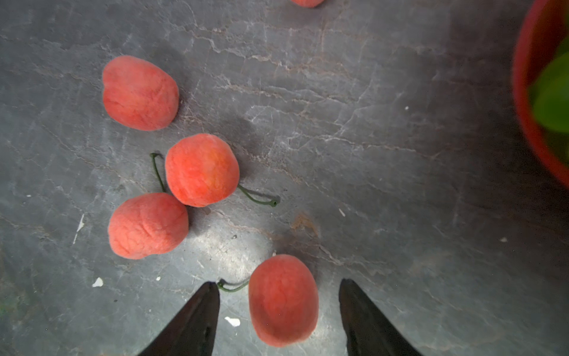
[INFO] viewer distance to point x=202, y=334: 3.0 inches
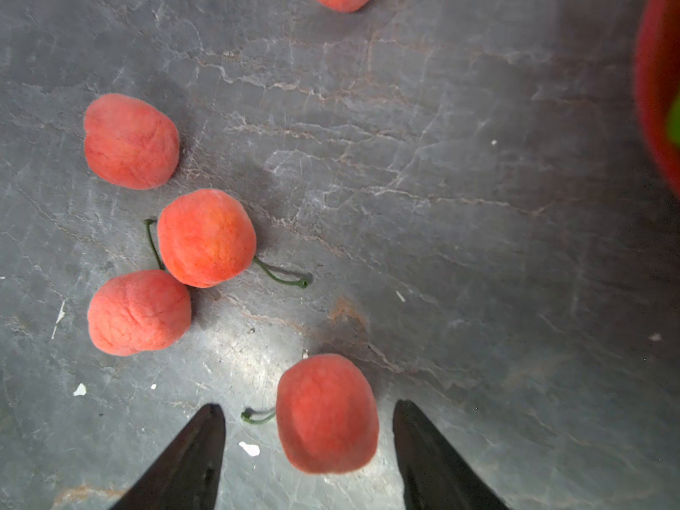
[INFO] viewer distance to point x=465, y=199: 5.1 inches
